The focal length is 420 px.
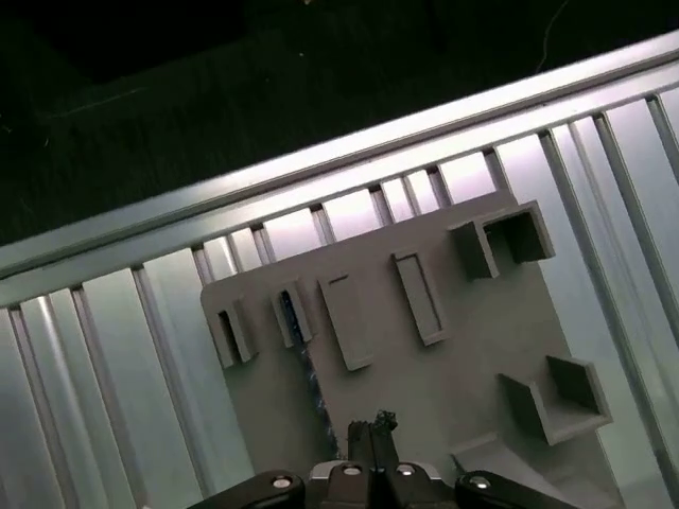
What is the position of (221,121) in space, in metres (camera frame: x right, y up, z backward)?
(-0.298, 0.355, -1.070)

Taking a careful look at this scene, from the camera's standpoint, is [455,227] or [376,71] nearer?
[455,227]

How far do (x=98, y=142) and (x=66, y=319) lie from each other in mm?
970

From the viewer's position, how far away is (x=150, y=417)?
0.255 m

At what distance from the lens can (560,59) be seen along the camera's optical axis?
1.127m

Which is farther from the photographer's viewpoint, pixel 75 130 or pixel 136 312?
pixel 75 130

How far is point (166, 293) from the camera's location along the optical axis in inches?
10.24

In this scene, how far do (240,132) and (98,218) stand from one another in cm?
87.2

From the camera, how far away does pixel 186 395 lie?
256 mm

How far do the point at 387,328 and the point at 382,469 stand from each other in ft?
0.456

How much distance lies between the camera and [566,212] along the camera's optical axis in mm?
274

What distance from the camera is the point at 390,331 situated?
258 mm

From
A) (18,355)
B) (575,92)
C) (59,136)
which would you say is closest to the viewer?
(18,355)

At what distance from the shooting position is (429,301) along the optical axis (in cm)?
25.0

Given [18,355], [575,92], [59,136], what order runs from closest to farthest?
1. [18,355]
2. [575,92]
3. [59,136]

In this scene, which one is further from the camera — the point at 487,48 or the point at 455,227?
the point at 487,48

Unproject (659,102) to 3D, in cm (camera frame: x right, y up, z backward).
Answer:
(21.7, 10.7, -28.1)

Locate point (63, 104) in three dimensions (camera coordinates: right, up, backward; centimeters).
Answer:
(-69.8, 39.6, -105.5)

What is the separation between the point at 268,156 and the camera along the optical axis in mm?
1074

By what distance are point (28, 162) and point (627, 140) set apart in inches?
49.24

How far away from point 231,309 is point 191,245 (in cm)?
5.8

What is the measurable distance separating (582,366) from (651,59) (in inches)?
8.45

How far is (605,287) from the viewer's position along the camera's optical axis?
0.272 meters
